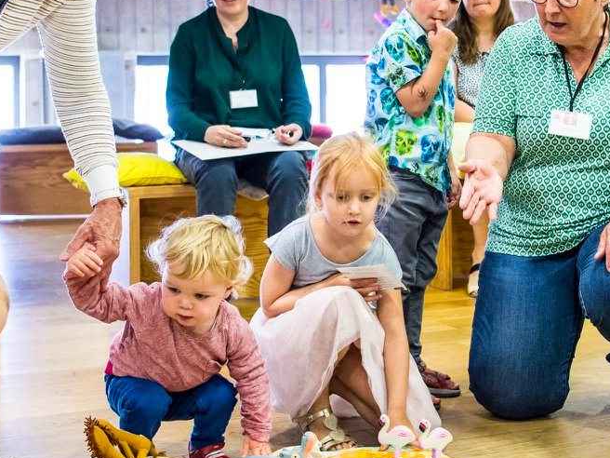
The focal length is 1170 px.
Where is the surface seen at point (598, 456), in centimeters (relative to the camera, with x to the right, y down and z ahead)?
(61, 47, 241)

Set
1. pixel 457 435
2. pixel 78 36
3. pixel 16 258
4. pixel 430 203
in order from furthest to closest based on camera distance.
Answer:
1. pixel 16 258
2. pixel 430 203
3. pixel 457 435
4. pixel 78 36

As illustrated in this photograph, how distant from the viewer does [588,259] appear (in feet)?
8.63

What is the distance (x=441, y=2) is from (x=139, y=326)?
4.34ft

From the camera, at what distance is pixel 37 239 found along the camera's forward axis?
243 inches

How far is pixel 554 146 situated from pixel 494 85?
22 cm

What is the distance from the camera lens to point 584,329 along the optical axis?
385 cm

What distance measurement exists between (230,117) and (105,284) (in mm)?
1975

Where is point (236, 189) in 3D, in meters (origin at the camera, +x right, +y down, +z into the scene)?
(-0.23, -0.14, 4.07)

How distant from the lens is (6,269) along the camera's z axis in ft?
16.7

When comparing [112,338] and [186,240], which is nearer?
[186,240]

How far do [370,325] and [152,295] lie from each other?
1.53 feet

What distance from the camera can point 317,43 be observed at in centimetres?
1005

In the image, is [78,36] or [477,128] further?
[477,128]

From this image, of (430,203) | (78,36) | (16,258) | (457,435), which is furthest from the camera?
(16,258)

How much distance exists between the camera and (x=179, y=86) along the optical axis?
164 inches

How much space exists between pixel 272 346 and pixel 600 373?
108 centimetres

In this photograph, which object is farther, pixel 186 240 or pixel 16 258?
pixel 16 258

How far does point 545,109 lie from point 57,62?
1.14 m

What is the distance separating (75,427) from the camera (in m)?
2.70

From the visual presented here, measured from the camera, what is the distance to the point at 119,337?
95.3 inches

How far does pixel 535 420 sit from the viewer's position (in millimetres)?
2704

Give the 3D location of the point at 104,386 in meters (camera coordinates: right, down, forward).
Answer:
(-0.49, 0.39, 2.94)
